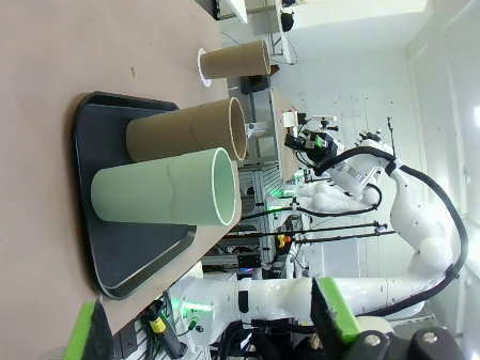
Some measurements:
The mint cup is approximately 71 millimetres in width.
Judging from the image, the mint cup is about 171 millimetres long.
